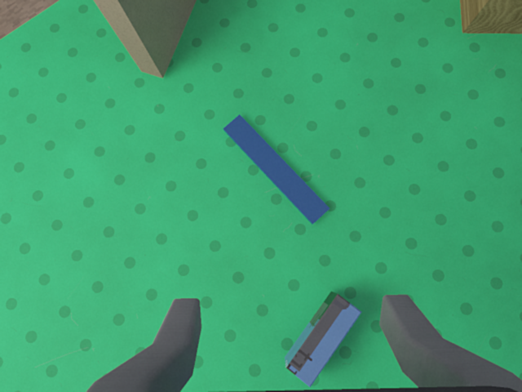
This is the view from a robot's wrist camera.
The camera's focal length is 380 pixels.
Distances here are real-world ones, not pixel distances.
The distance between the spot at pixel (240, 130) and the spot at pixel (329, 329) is 5.7 inches.
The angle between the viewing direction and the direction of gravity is 11 degrees.
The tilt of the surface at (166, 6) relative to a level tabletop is 90 degrees.
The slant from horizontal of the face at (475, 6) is 90 degrees.
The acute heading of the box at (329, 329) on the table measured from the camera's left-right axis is 53 degrees.
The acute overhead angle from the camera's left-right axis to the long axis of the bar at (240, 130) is 48 degrees.
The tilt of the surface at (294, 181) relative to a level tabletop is 0 degrees.
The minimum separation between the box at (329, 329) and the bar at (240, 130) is 1.8 inches.
